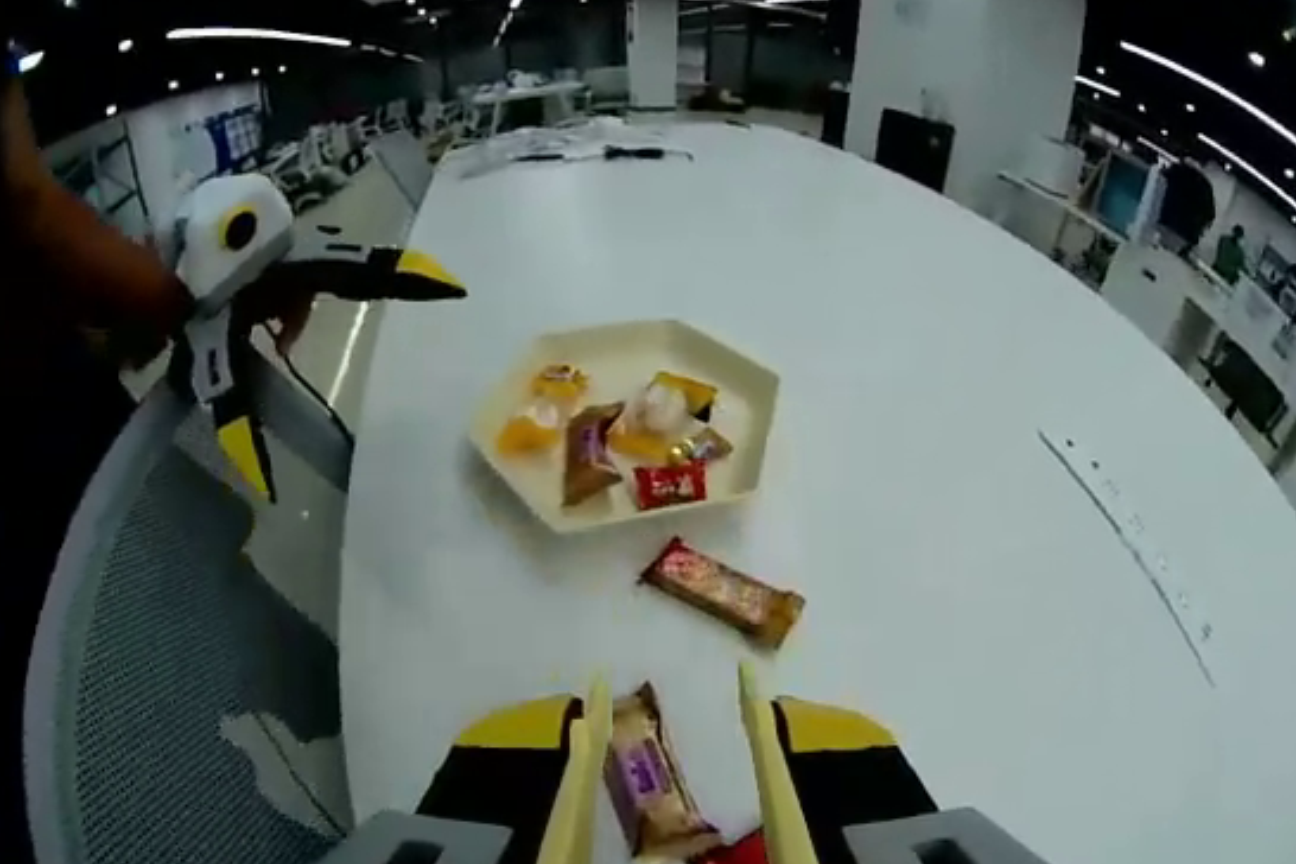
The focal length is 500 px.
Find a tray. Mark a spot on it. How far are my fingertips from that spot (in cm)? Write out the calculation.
Where the fingertips would meet: pixel (721, 686), depth ~ 12.8 cm
Tray: pixel (623, 354), depth ~ 40.0 cm
Ahead = object depth - fingertip depth = 40.0 - 12.8 = 27.2 cm
Right of the fingertips ~ -5.7 cm
Down from the fingertips ~ -15.9 cm
Total distance = sqrt(ahead**2 + right**2 + down**2) = sqrt(27.2**2 + (-5.7)**2 + (-15.9)**2) = 32.0 cm
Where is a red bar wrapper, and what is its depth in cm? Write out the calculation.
Location: (670, 485)
Edge pixels: (638, 489), (704, 481)
Apparent size = sqrt((704 - 638)**2 + (489 - 481)**2) = 66 px
True size ~ 4.0 cm
Depth = focal length * true size / apparent size = 500 * 4.0 / 66 = 30.3 cm
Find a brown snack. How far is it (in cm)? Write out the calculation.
Location: (765, 613)
Edge pixels: (657, 559), (791, 626)
Apparent size = sqrt((791 - 657)**2 + (626 - 559)**2) = 150 px
True size ~ 8.1 cm
Depth = focal length * true size / apparent size = 500 * 8.1 / 150 = 27.0 cm
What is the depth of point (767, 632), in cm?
24.8
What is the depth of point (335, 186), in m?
3.954
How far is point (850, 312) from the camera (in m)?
0.497
